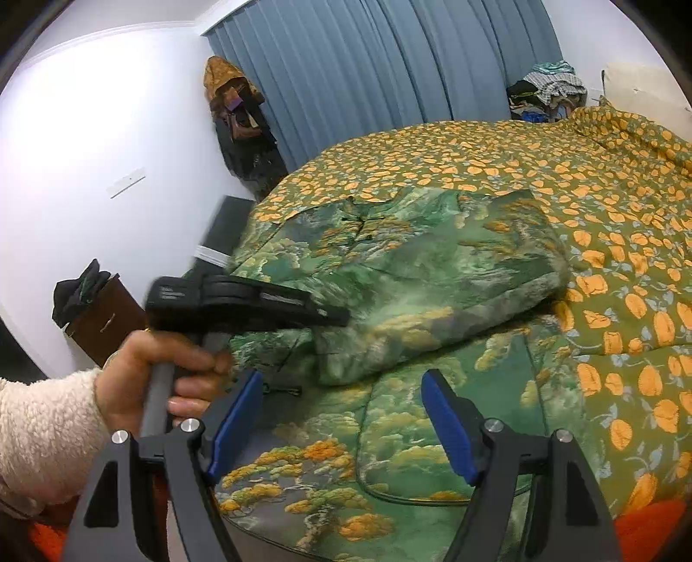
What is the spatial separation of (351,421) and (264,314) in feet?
0.348

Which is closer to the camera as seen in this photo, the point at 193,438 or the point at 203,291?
the point at 193,438

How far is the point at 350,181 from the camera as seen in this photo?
774 millimetres

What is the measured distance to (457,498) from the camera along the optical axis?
0.110 meters

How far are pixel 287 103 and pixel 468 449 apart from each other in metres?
2.605

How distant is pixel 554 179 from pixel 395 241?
528 millimetres

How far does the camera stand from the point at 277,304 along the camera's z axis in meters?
0.171

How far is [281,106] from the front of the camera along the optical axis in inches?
76.07

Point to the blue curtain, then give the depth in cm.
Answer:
[367, 73], 157.7 cm

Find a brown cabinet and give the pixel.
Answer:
(108, 320)

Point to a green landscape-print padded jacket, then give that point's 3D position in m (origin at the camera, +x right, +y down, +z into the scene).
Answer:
[432, 268], at (0.091, -0.025, 0.249)

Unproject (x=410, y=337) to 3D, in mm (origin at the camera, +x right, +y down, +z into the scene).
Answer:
(56, 36, 208)

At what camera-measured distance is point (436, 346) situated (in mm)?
208

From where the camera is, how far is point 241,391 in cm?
9.3

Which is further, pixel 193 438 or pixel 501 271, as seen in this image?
pixel 501 271

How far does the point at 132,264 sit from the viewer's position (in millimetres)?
1377

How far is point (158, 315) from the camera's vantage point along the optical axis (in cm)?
13.0

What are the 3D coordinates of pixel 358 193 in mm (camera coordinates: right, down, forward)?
(47, -268, 672)

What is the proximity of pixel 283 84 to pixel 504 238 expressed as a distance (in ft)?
8.042

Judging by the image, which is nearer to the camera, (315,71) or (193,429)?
(193,429)
